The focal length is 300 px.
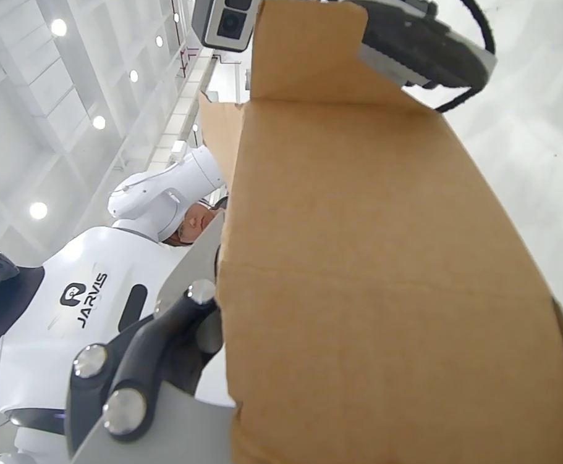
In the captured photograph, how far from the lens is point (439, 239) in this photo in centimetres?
7.0

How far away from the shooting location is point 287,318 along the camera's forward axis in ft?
0.19

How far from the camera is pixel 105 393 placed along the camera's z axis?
64 mm

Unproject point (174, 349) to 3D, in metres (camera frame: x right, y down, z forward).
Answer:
(-0.027, 0.029, 0.072)

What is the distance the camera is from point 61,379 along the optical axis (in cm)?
31.9

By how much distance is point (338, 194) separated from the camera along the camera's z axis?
7.5 cm

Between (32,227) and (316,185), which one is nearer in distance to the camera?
(316,185)

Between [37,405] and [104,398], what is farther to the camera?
[37,405]

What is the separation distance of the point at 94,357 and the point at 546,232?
370 mm

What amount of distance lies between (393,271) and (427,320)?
1.1cm

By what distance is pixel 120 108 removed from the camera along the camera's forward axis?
5.15 meters

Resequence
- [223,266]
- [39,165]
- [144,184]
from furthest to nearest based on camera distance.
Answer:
[39,165]
[144,184]
[223,266]

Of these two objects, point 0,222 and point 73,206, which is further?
point 73,206

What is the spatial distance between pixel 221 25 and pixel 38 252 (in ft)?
17.24

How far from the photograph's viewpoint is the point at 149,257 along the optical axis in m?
0.43

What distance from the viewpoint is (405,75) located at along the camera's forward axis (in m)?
0.15

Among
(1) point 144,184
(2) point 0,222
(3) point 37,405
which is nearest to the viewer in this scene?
(3) point 37,405

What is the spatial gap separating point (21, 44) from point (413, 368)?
5.27m

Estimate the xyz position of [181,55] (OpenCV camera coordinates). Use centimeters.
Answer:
(-237.5, -419.6, 630.3)

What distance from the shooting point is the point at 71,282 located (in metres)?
0.36

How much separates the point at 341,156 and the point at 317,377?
0.06 metres

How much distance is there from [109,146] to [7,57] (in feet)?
6.96

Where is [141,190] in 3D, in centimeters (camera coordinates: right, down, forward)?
(-26.9, -8.1, 52.8)
